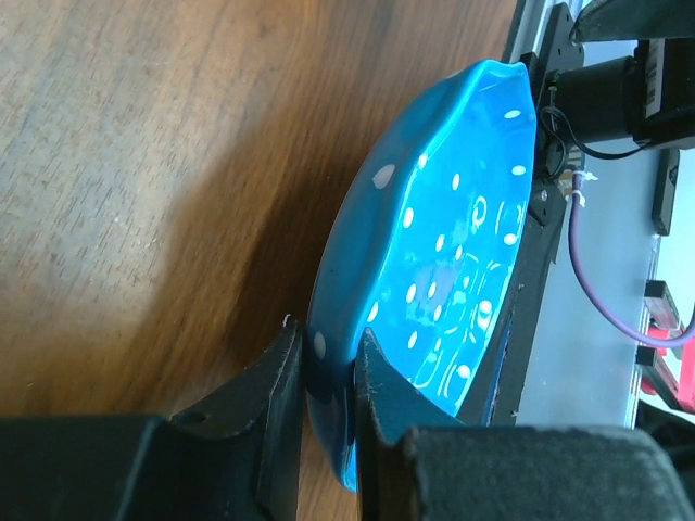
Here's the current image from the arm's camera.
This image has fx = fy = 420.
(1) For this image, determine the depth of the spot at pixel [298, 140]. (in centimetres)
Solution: 19.0 centimetres
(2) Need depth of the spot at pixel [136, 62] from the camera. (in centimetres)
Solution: 14.1 centimetres
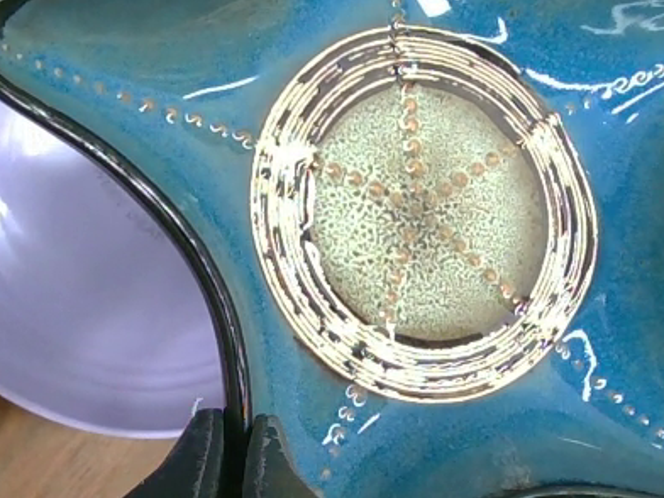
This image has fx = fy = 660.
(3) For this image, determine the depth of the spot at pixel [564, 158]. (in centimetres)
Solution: 20.2 centimetres
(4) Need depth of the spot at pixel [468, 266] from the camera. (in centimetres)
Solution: 18.7 centimetres
